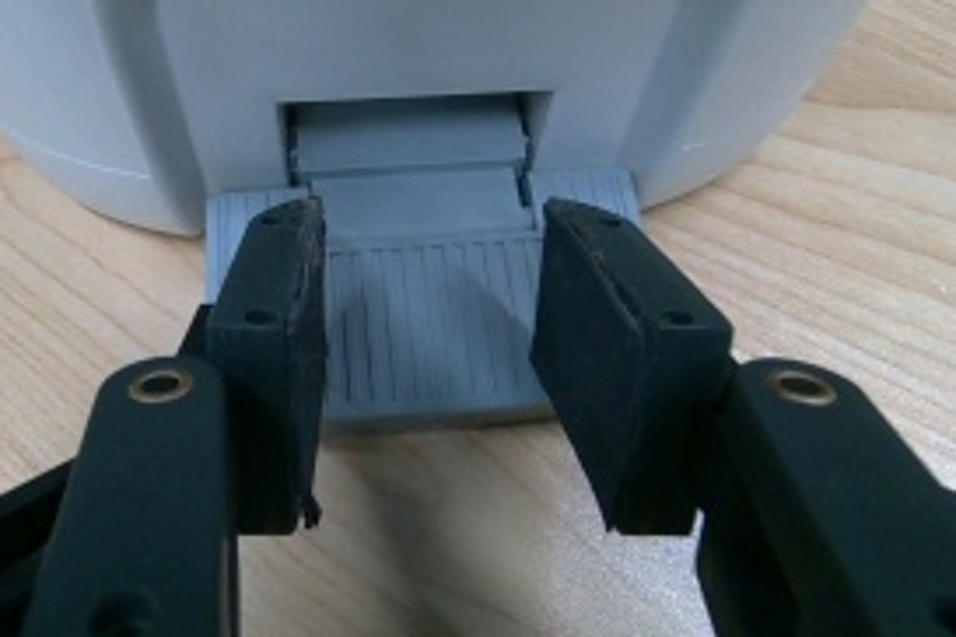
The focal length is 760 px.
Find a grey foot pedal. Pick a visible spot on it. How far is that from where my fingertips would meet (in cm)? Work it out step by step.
Where the fingertips would meet: pixel (430, 285), depth: about 11.2 cm
Grey foot pedal: pixel (428, 225), depth: about 10.4 cm
Ahead = object depth - fingertip depth = 10.4 - 11.2 = -0.8 cm
Right of the fingertips: about -0.1 cm
Down from the fingertips: about -0.9 cm
Distance = sqrt(ahead^2 + right^2 + down^2) = sqrt((-0.8)^2 + (-0.1)^2 + (-0.9)^2) = 1.2 cm
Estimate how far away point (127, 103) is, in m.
0.098
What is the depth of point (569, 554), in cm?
10.5
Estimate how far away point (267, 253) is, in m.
0.083
